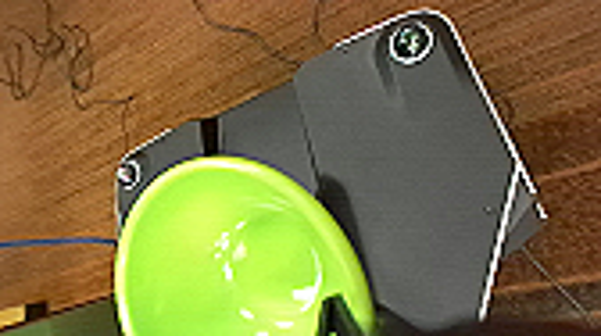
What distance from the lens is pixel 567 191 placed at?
57.9 cm

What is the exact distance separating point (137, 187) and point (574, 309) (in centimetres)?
81.7

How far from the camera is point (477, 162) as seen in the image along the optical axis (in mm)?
373

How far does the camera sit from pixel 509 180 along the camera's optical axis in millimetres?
351

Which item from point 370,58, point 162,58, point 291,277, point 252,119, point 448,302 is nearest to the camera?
point 291,277

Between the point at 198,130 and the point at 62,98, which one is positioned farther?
the point at 62,98

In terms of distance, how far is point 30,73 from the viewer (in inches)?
49.05

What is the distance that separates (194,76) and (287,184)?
876 mm

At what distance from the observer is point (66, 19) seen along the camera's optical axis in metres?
1.171

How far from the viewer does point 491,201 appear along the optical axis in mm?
354

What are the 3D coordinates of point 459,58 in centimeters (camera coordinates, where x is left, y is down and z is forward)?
(-20.1, -13.8, 40.6)

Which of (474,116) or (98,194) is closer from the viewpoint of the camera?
(474,116)

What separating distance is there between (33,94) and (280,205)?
59.52 inches

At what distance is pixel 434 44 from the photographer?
0.421m

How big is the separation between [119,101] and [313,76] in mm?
806

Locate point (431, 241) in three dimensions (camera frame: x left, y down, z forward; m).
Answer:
(-0.152, 0.085, 0.374)

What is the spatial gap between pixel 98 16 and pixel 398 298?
126.9cm

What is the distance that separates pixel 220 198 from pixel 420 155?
31.6 cm

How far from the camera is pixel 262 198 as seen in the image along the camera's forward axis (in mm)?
147

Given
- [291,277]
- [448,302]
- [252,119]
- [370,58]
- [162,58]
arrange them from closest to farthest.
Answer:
[291,277], [448,302], [370,58], [252,119], [162,58]

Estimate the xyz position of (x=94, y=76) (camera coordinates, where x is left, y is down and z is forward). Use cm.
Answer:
(69.2, -30.9, 109.1)

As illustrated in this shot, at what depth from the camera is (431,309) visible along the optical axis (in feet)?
1.182

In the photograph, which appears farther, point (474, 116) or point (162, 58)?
point (162, 58)
